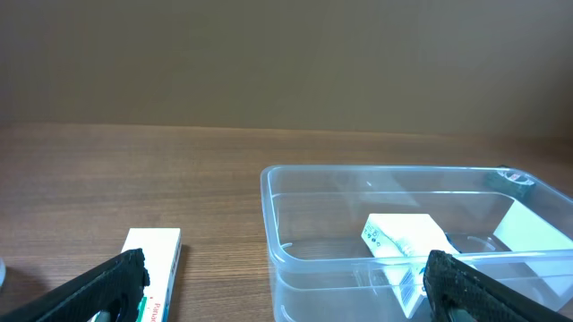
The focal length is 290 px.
- Taking depth into account, what's the distance between point 397,220 and the packet at 403,243?
- 3.8 cm
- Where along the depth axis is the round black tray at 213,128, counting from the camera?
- The camera can't see the round black tray from here.
- At what distance from the camera does point 199,278 appear?
- 28.9 cm
- Report the depth value at the box at 154,255.
- 27.6 cm
